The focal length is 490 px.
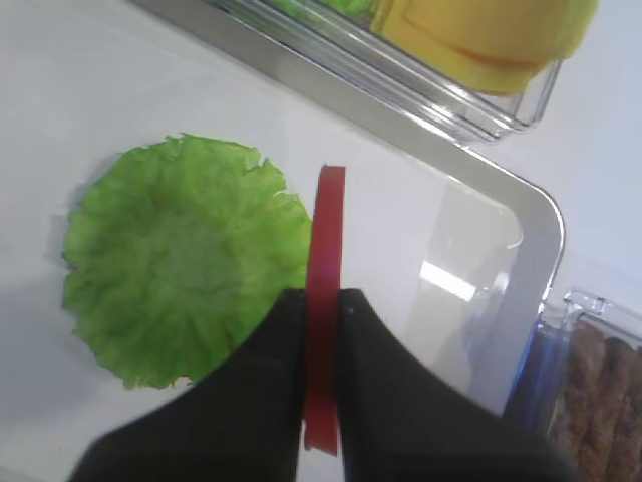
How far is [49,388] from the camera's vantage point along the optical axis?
0.23m

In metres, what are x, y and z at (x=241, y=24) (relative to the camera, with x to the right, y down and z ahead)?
(-0.042, -0.102, 0.251)

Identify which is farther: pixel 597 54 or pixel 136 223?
pixel 597 54

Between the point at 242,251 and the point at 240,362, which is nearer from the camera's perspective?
the point at 240,362

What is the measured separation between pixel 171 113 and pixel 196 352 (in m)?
0.12

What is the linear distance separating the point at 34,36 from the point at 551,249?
29.8 centimetres

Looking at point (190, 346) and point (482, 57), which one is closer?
point (190, 346)

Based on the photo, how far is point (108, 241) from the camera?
0.22 m

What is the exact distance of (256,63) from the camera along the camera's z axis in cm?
26.9

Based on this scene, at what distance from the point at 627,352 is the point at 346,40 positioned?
209mm

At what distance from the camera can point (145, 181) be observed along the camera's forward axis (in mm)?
229

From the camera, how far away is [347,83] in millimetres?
261

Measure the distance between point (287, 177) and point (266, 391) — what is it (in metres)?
0.21

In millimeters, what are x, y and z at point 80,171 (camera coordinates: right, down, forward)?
(-120, -27, 245)

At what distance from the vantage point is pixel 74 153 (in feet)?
0.80

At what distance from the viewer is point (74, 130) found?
0.806 ft

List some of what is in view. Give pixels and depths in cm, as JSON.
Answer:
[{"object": "round red slice", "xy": [327, 230], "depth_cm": 11.9}]

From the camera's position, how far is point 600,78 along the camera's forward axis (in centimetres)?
33.4
